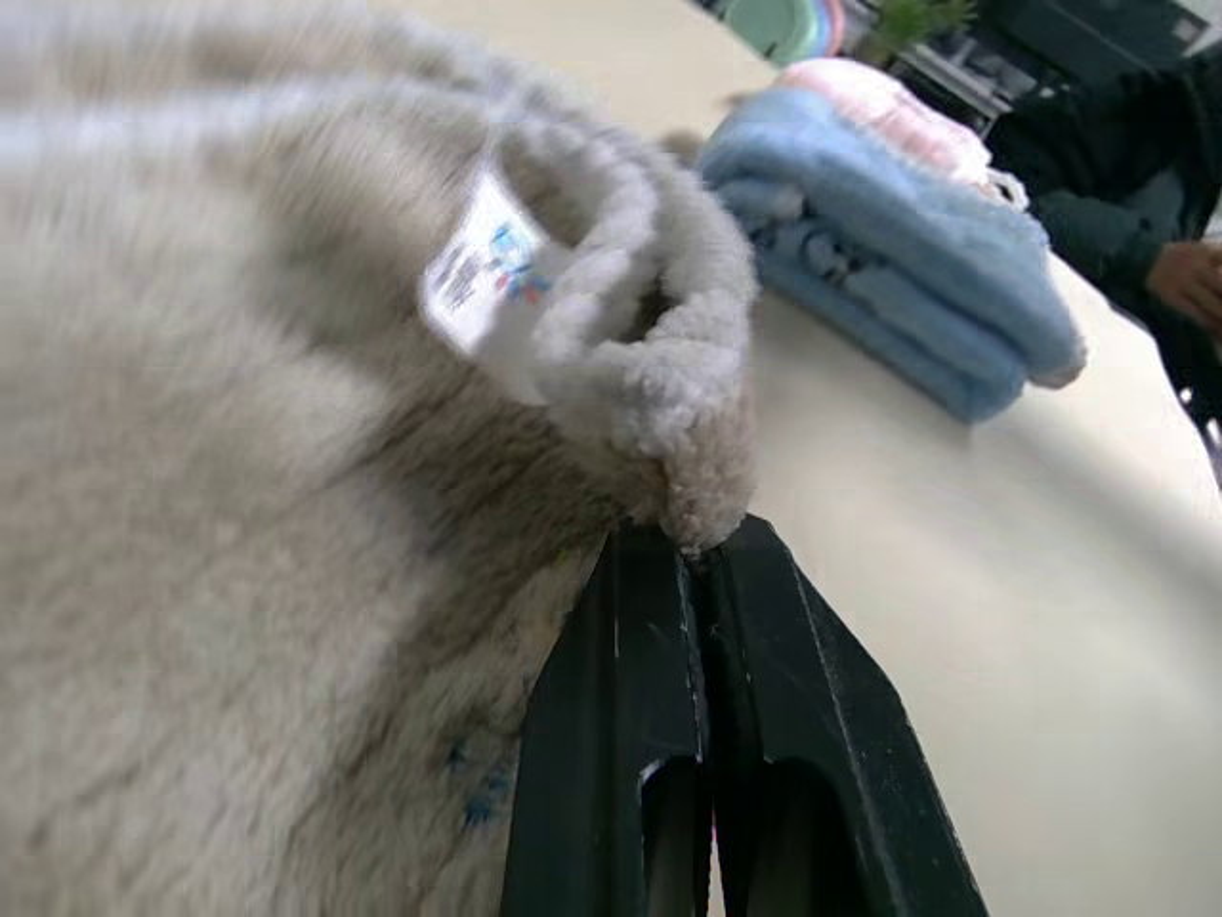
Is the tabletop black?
No, the tabletop is a pale cream or off-white colour.
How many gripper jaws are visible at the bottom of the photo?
Two jaws
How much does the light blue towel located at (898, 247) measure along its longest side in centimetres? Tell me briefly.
Looks like 15.3 cm.
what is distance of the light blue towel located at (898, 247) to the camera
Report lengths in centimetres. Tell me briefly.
Somewhere near 25.7 cm.
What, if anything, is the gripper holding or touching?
The gripper is holding the edge of a beige, fluffy towel-like cloth.
